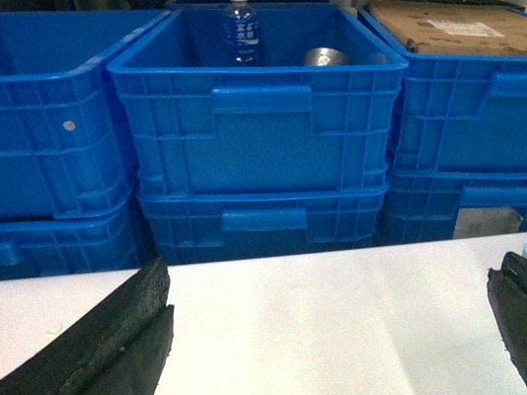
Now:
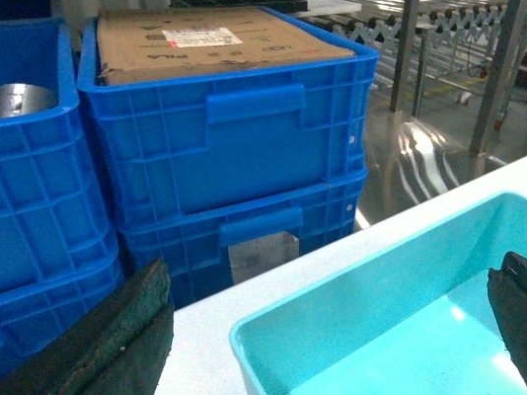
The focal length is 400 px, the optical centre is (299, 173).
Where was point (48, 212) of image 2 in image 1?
[364, 139]
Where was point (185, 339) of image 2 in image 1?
[437, 263]
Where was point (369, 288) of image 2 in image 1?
out of view
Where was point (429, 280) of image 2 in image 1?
out of view
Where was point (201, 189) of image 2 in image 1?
[459, 152]
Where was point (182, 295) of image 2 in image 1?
[410, 240]
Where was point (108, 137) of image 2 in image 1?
[407, 94]
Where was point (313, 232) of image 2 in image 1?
out of view
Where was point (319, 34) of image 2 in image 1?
out of view
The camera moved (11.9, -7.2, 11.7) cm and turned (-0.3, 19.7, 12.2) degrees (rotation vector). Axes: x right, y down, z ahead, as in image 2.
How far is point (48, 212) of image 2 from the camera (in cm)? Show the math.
Same point in image 1: (364, 139)
Lens distortion: small
Without the rotation = (364, 139) rotated by (0.3, -19.7, -12.2) degrees = (217, 138)
Shift in x = 217 - 48 = 169 px
Pixels from centre = 217 - 299 = -82 px
Depth = (focal length · move right - pixels from centre · move ahead) / shift = (400 · 11.9 - (-82) · 11.7) / 169 = (4760 - (-959.4)) / 169 = 5719.4 / 169 = 33.8 cm
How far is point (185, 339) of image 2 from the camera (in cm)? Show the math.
Same point in image 1: (437, 263)
Lens distortion: small
Without the rotation = (437, 263) rotated by (0.3, -19.7, -12.2) degrees = (310, 240)
Shift in x = 310 - 185 = 125 px
Pixels from centre = 310 - 299 = 11 px
Depth = (focal length · move right - pixels from centre · move ahead) / shift = (400 · 11.9 - 11 · 11.7) / 125 = (4760 - 128.7) / 125 = 4631.3 / 125 = 37.1 cm
